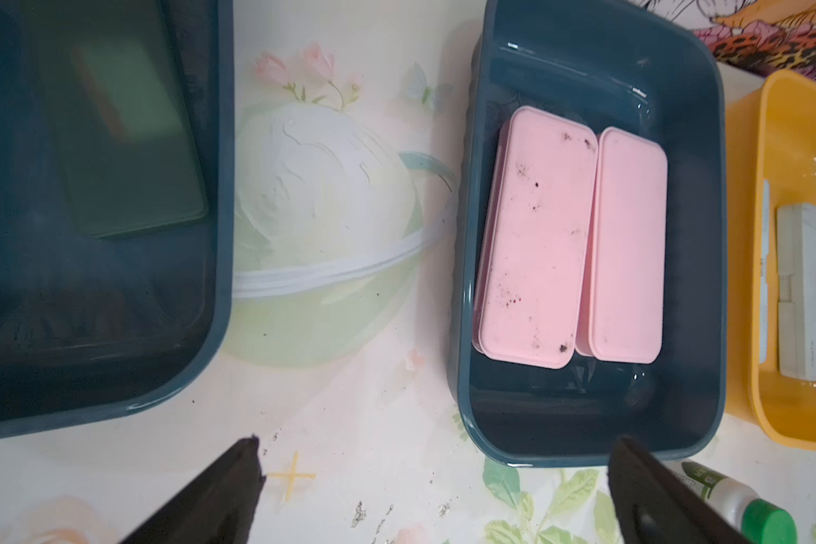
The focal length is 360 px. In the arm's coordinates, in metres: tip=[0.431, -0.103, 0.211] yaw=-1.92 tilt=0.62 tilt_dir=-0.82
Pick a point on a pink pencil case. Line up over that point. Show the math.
Pink pencil case: pixel (541, 195)
Where the gripper would land: (362, 344)
Error right in the picture: about 0.147 m
Error up in the picture: about 0.115 m
Picture right, in the arm's axes = (cos(yaw), sin(yaw)) = (cos(-1.92), sin(-1.92)) = (-0.342, -0.940)
Picture up, in the arm's axes = (-sin(yaw), cos(yaw)) = (0.940, -0.342)
Move = error right * picture right + error up * picture up = 0.147 * (-0.342, -0.940) + 0.115 * (0.940, -0.342) = (0.058, -0.178) m
New position = tip + move = (0.431, -0.103) + (0.058, -0.178) = (0.489, -0.281) m
Length of the move = sqrt(0.058^2 + (-0.178)^2) = 0.187 m
Lined up before the move (within 0.02 m)? 0.187 >= 0.02, so no
